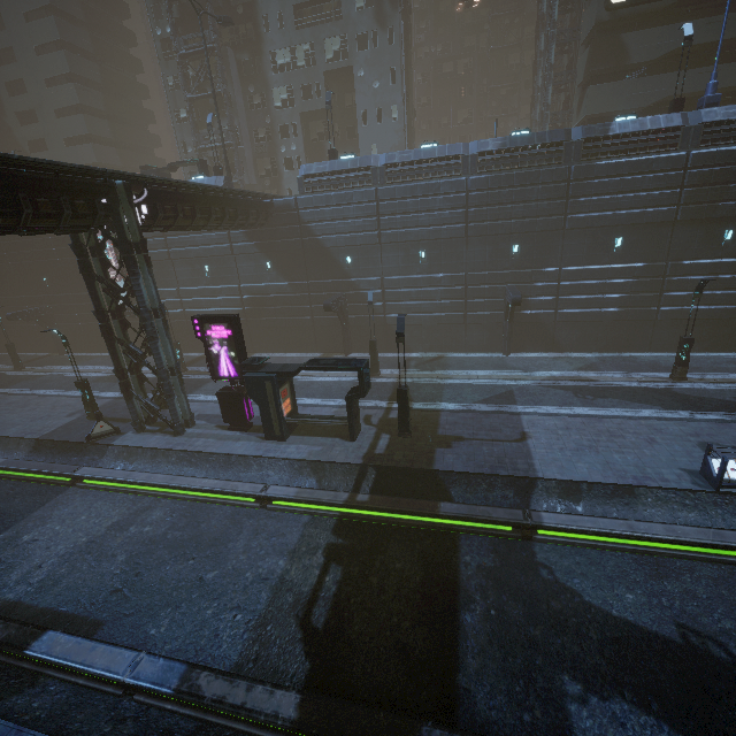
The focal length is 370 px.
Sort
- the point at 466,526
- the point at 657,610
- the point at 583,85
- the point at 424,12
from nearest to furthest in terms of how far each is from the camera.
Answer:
the point at 657,610 → the point at 466,526 → the point at 583,85 → the point at 424,12

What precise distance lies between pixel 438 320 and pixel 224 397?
52.6ft

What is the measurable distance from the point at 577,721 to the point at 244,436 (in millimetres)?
15716

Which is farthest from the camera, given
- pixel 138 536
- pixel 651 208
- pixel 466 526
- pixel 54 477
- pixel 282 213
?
pixel 282 213

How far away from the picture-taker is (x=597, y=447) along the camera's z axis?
50.3 feet

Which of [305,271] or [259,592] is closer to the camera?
[259,592]

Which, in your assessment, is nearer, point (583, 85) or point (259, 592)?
point (259, 592)

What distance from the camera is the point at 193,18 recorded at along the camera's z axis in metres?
36.2

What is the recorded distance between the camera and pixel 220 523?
570 inches

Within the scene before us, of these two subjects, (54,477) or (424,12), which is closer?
(54,477)

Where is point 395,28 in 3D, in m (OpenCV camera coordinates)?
(2.44, -30.65, 33.19)

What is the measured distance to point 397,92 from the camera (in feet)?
114

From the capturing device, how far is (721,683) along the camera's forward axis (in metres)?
8.39

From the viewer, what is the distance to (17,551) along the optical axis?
13945mm

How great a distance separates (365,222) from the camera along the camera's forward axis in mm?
26078

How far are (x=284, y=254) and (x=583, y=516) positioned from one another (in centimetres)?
2530

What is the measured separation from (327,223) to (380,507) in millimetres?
20700

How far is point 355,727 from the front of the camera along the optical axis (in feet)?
24.9

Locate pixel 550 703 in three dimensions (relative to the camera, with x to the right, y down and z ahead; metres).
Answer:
(4.11, 7.57, 8.30)

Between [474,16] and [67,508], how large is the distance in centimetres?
7116

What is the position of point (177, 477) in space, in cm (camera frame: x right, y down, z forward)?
(-844, 487, 1633)

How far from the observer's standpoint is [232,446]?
1775cm

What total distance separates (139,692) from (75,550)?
7.30 meters
